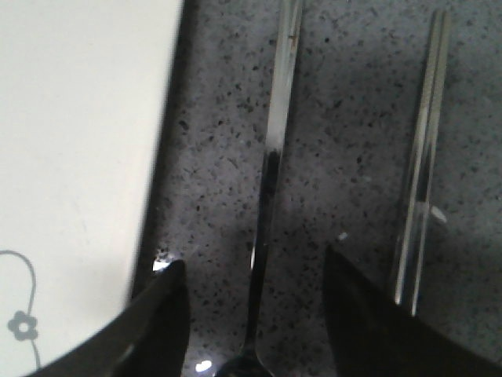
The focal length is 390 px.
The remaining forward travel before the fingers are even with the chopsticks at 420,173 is 4.5cm.
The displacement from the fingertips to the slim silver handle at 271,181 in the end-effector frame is 0.6cm right, 1.7cm up and 4.4cm forward.
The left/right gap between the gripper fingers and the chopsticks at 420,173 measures 6.3cm right.
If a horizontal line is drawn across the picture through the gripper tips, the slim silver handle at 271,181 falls above it.
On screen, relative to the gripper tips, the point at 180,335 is lower.
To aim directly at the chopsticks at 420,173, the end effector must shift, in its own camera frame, up.
